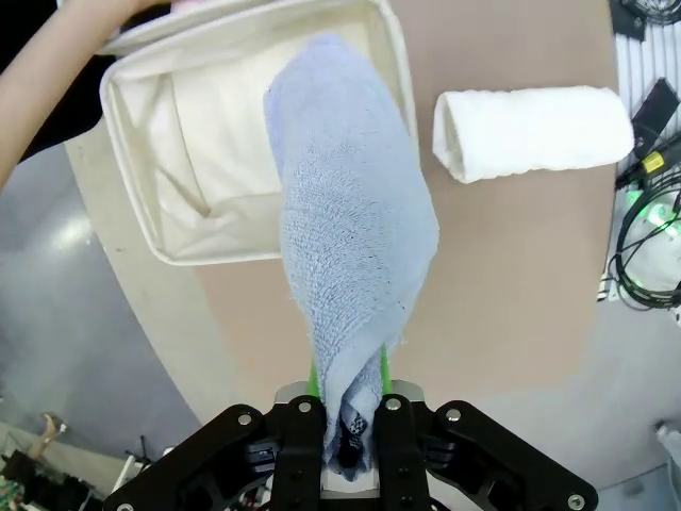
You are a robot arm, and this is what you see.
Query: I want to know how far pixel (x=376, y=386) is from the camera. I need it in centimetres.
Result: roughly 11.5 cm
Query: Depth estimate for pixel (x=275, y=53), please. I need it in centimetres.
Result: roughly 37.3 cm
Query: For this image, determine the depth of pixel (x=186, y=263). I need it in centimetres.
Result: roughly 37.7 cm
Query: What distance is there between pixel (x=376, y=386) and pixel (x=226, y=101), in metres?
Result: roughly 0.387 m
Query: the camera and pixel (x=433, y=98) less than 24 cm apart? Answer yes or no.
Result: no
